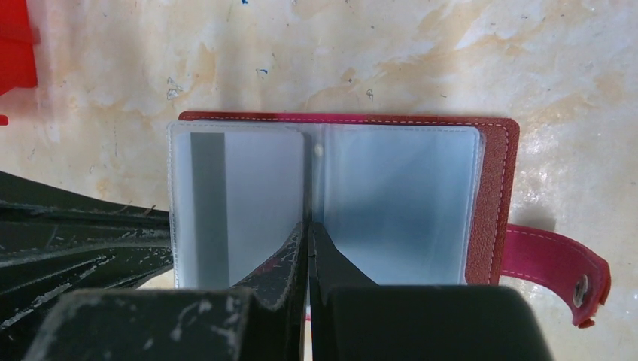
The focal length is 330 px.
| range delta the spot at pixel (518, 238) minus the spot at pixel (290, 272) (cm) | 4.0 |
| true distance the spot at pixel (290, 272) to the spot at pixel (621, 182) (cm) | 12.1 |
| Euclidean the spot at pixel (333, 193)–the spot at pixel (387, 245) (cm) | 3.3 |
| distance the spot at pixel (260, 16) to the spot at pixel (518, 238) (cm) | 14.8 |
| sensor-to-spot at pixel (387, 245) distance (cm) | 14.1 |
| distance from camera to the spot at pixel (621, 182) (cm) | 11.4 |
